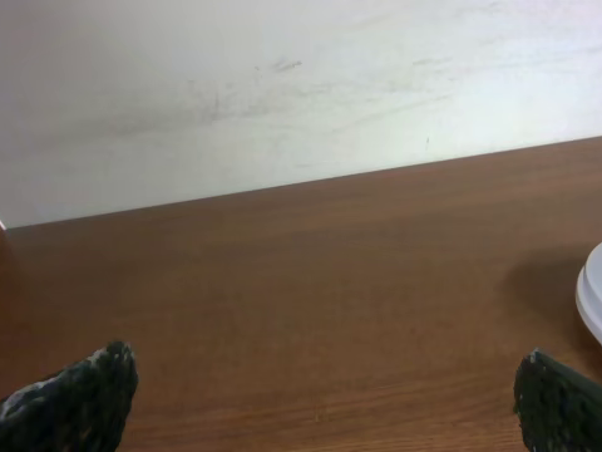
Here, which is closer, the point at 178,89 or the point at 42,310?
the point at 42,310

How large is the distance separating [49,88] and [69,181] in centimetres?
14.0

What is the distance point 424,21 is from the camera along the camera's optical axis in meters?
0.519

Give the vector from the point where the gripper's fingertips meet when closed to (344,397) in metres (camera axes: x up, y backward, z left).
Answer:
(-0.086, -0.189, -0.024)

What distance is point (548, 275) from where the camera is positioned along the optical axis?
342 mm

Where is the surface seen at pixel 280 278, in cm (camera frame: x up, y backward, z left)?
(-5.4, -42.6, 2.0)

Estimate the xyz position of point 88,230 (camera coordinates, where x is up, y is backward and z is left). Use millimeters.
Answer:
(-7, -633, 316)

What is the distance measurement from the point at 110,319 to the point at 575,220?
48.9cm

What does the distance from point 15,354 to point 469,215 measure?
0.487 m

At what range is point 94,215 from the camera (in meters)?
0.686

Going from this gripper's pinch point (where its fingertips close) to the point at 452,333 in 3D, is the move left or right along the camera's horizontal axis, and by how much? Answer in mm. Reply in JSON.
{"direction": "right", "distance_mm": 112}

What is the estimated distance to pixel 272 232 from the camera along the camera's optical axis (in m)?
0.514

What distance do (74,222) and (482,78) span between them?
0.655 meters

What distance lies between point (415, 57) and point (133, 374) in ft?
1.800

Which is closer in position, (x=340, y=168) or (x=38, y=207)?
(x=340, y=168)

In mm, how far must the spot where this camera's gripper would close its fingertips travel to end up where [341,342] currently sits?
245

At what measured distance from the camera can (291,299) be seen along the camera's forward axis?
391 mm

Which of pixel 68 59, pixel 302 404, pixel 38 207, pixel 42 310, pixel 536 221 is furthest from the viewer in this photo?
pixel 38 207

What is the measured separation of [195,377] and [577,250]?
1.179 ft

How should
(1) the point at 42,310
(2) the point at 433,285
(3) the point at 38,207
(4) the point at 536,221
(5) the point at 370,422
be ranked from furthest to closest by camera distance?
1. (3) the point at 38,207
2. (1) the point at 42,310
3. (4) the point at 536,221
4. (2) the point at 433,285
5. (5) the point at 370,422

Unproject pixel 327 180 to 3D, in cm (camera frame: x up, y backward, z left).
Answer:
(7.0, -62.4, -4.2)

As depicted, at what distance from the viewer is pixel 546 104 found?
557 mm

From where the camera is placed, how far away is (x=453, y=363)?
288mm

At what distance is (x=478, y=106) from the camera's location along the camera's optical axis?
1.852ft

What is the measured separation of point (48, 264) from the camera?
562 mm

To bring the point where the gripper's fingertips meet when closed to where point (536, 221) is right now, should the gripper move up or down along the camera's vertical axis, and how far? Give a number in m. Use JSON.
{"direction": "up", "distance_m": 0.039}

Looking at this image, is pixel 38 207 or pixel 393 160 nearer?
pixel 393 160
